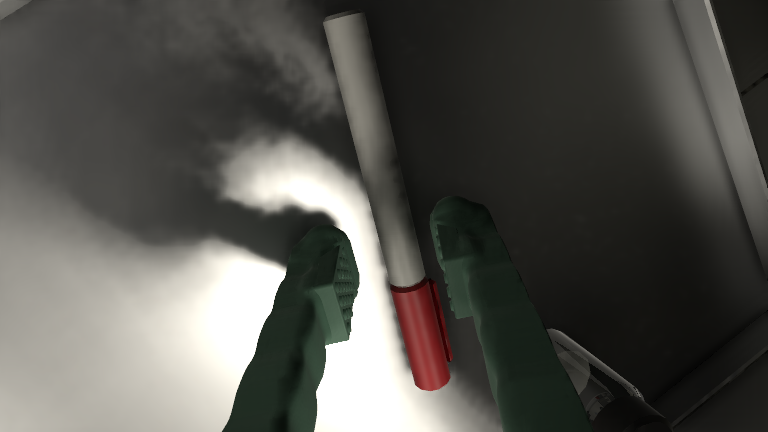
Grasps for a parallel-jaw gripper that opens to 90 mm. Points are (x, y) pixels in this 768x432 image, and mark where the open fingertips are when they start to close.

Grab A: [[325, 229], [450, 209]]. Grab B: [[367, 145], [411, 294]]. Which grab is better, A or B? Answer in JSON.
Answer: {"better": "A", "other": "too_narrow"}

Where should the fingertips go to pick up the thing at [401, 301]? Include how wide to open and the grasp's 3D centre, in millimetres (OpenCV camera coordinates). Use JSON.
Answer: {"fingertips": [[339, 230], [435, 200]], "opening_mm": 35, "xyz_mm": [1, 0, 181]}

